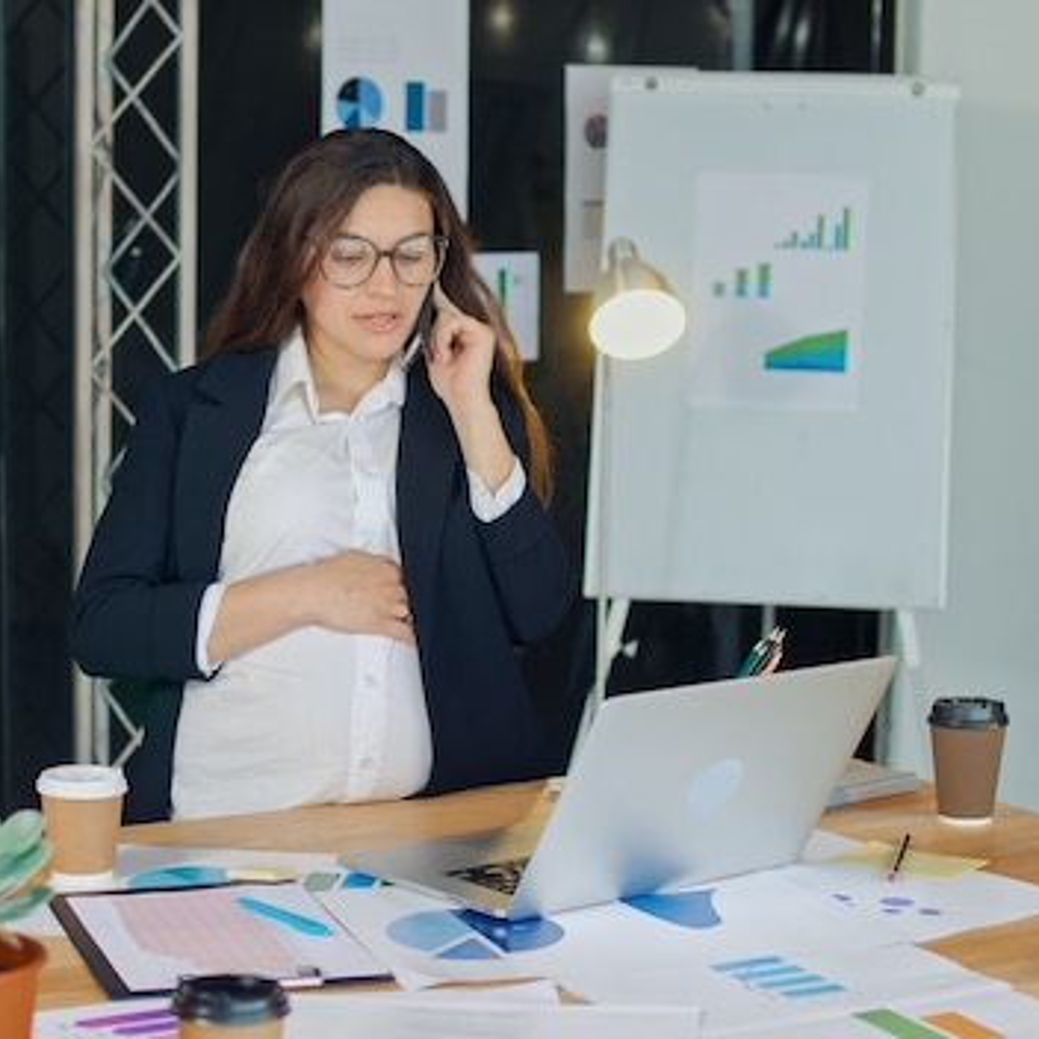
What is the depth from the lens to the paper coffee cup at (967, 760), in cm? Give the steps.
Opposite edges: (967, 696), (967, 825)
Actual size parallel to the image plane ~ 12.9 cm
Size in pixels = 825 - 696 = 129 px
Focal length ~ 2230 px
Distance = focal length * actual size / size in pixels = 2230 * 12.9 / 129 = 223.0 cm
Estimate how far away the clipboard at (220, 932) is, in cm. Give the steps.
Opposite edges: (52, 902), (391, 976)
Actual size parallel to the image plane ~ 27.3 cm
Size in pixels = sqrt((391 - 52)**2 + (976 - 902)**2) = 347 px
Distance = focal length * actual size / size in pixels = 2230 * 27.3 / 347 = 175.4 cm
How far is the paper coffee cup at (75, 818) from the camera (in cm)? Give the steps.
Opposite edges: (81, 764), (81, 887)
Actual size parallel to the image plane ~ 10.6 cm
Size in pixels = 887 - 764 = 123 px
Distance = focal length * actual size / size in pixels = 2230 * 10.6 / 123 = 192.2 cm
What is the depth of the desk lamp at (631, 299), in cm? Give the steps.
Opposite edges: (628, 238), (628, 361)
Actual size parallel to the image plane ~ 13.9 cm
Size in pixels = 361 - 238 = 123 px
Distance = focal length * actual size / size in pixels = 2230 * 13.9 / 123 = 252.0 cm
